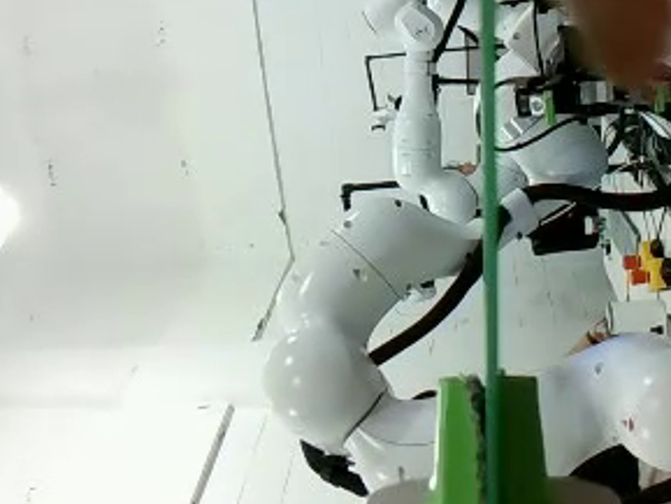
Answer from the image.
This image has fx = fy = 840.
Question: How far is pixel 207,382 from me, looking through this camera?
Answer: 4521 millimetres

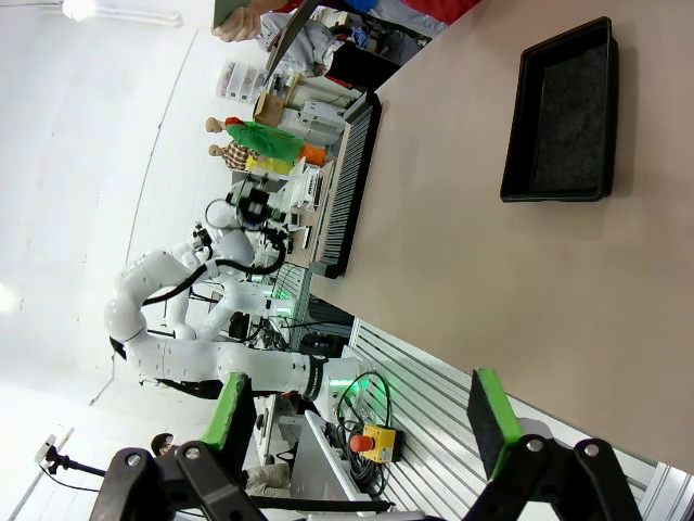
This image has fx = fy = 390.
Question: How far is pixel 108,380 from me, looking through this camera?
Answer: 4670 millimetres

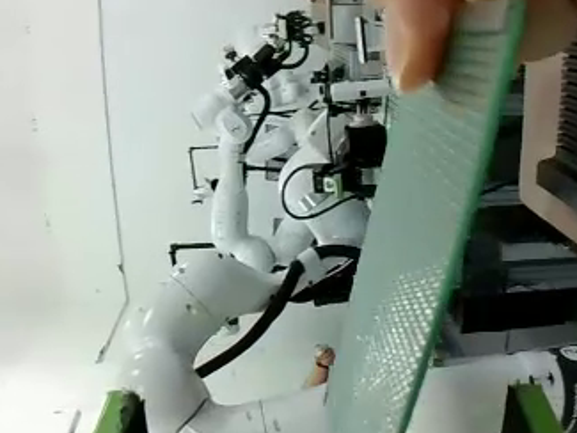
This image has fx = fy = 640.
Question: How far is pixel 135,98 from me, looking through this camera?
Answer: 4977 millimetres

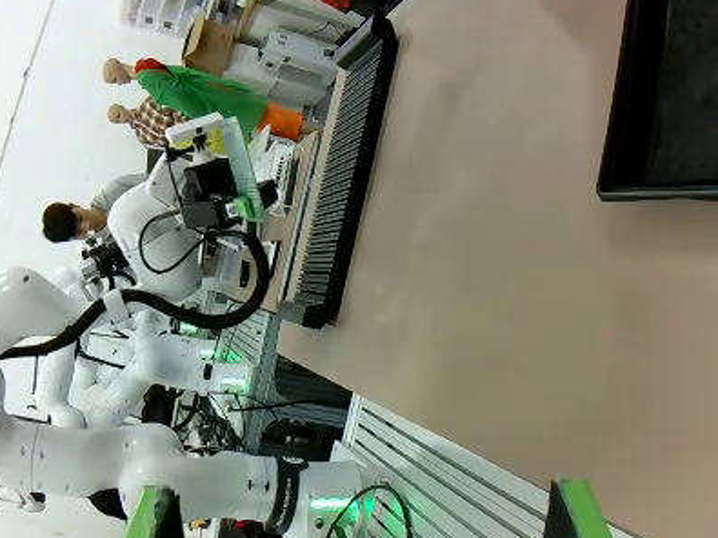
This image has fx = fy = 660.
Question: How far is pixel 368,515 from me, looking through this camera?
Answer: 995 millimetres

